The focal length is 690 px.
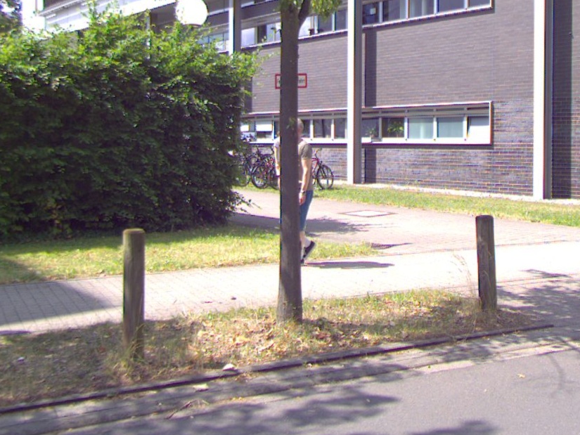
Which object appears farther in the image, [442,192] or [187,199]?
[442,192]

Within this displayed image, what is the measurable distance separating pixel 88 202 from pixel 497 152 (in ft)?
39.8

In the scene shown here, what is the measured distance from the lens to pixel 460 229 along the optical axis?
11.0m

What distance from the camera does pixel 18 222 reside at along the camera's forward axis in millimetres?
10430

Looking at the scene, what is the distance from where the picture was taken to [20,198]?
1085cm

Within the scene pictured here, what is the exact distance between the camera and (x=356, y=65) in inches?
913

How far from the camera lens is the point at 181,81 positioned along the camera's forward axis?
11.3 meters

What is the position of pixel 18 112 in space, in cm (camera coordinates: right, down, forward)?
(-442, -169, 1165)

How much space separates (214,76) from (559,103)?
409 inches

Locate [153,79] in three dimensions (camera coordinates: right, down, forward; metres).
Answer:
(-2.18, -2.15, 11.22)

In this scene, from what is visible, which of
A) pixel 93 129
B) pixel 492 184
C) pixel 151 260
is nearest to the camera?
pixel 151 260

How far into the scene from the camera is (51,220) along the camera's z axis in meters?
10.6

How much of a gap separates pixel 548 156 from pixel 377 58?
23.6 feet

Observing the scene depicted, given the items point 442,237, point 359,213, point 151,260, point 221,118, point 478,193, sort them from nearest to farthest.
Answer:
point 151,260
point 442,237
point 221,118
point 359,213
point 478,193

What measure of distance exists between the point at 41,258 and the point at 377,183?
42.3ft

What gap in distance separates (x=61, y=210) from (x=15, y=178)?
2.62ft

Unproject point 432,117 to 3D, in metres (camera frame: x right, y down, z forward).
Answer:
(4.50, -3.01, 21.39)

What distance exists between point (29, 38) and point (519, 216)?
28.7 feet

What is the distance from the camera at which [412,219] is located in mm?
12357

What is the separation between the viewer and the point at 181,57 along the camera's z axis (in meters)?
11.3

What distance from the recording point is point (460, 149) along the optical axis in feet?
66.9

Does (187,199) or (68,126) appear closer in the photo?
(68,126)

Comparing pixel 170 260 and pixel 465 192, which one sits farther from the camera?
pixel 465 192
